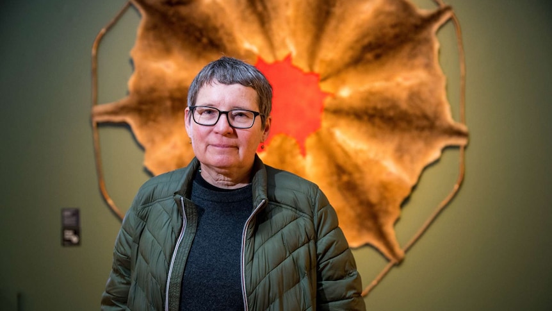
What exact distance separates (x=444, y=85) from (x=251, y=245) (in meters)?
1.10

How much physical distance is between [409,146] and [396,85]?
23cm

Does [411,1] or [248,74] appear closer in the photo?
[248,74]

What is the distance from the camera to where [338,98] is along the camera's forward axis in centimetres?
159

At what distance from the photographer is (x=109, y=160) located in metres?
1.59

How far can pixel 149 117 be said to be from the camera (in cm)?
156

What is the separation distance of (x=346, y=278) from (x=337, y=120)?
78 centimetres

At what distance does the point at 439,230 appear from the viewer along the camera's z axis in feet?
5.37

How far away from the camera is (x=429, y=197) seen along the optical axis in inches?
64.0

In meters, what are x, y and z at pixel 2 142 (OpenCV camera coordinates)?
(-1.03, -0.05, 1.59)

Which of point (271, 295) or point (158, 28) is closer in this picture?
point (271, 295)

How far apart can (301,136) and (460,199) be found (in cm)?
67

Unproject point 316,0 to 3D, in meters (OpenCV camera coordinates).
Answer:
(0.15, -0.57, 1.57)

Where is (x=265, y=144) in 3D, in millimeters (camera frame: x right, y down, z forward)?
(-40, -41, 1599)

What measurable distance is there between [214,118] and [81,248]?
1.02 metres

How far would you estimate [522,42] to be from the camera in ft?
5.44

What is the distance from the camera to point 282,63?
159 centimetres

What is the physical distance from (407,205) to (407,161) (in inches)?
6.7

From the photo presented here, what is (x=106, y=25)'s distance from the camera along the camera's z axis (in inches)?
62.5

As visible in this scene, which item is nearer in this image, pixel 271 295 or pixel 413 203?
pixel 271 295

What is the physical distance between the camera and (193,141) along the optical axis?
0.93 metres
